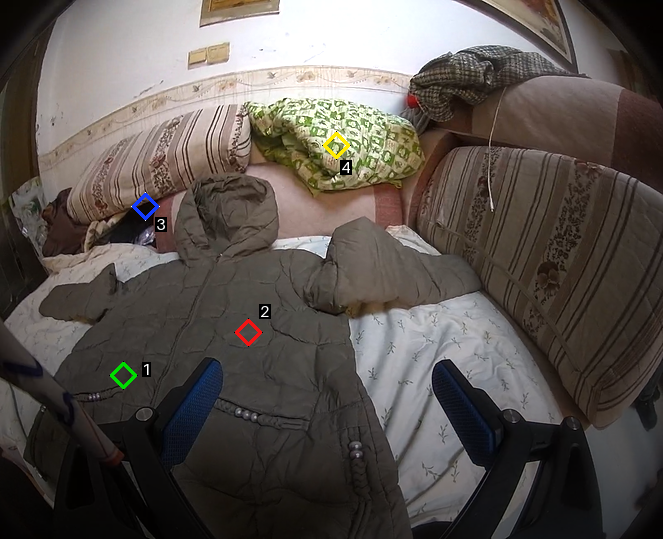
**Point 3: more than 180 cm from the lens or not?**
no

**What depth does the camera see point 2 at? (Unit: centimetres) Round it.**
~37 cm

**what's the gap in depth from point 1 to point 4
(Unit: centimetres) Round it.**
~31 cm

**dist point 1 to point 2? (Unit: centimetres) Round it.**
~22 cm

